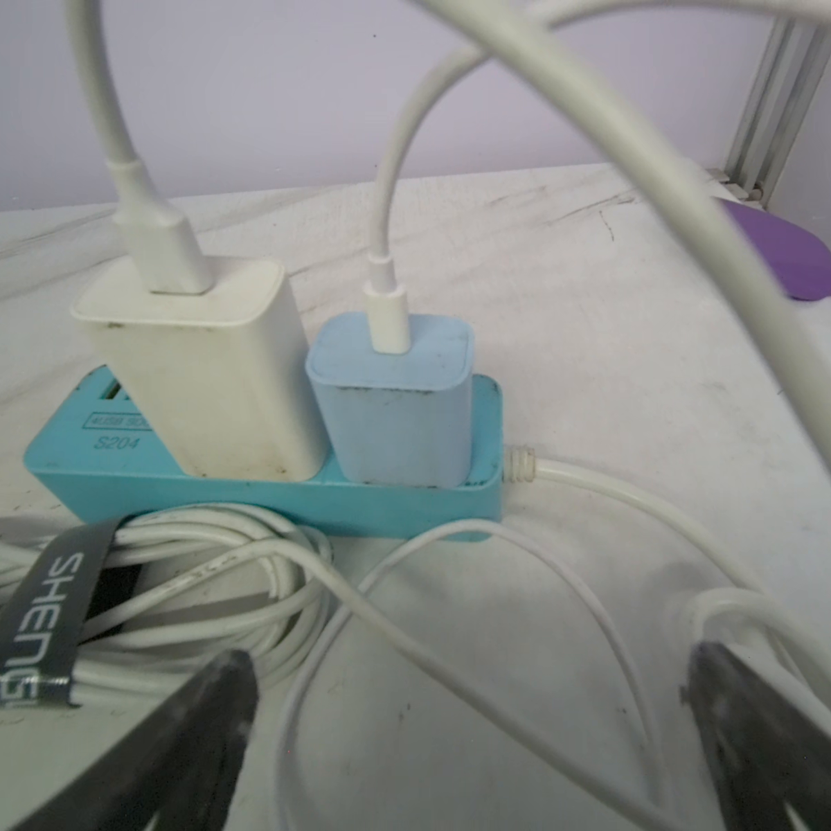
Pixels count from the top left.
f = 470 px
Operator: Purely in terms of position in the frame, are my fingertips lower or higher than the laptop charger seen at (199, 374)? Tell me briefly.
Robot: The fingertips are lower in the frame.
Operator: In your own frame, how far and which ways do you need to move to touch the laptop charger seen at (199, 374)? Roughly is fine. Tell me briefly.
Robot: About 7cm left, 4cm up and 5cm forward.
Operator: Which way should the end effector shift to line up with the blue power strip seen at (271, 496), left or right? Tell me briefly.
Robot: The blue power strip seen at (271, 496)? left.
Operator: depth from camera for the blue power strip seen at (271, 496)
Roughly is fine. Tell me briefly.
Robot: Approximately 15cm.
